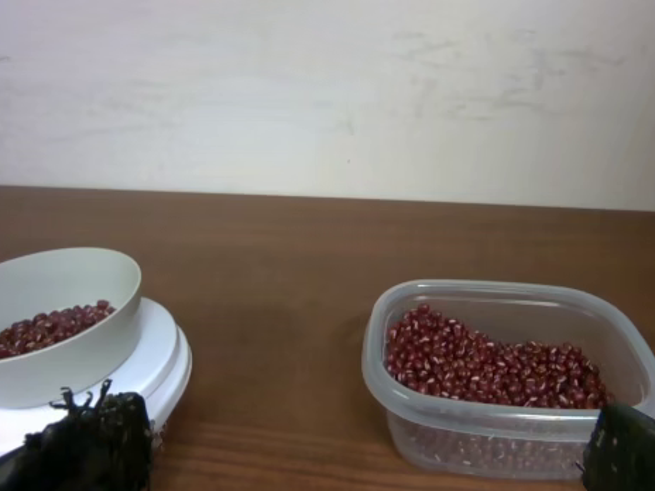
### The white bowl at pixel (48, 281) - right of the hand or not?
Nope

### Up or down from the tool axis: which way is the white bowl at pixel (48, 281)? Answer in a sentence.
In the gripper's own frame, pointing straight at the white bowl at pixel (48, 281) requires the gripper to move down.

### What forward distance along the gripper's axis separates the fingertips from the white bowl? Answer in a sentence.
The remaining forward travel before the fingers are even with the white bowl is 8.4 inches.

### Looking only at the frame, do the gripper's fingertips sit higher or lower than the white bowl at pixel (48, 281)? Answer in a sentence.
In the frame, the gripper's fingertips appear lower than the white bowl at pixel (48, 281).

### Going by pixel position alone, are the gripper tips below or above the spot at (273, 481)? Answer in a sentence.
The gripper tips appear above the spot at (273, 481) in the shot.

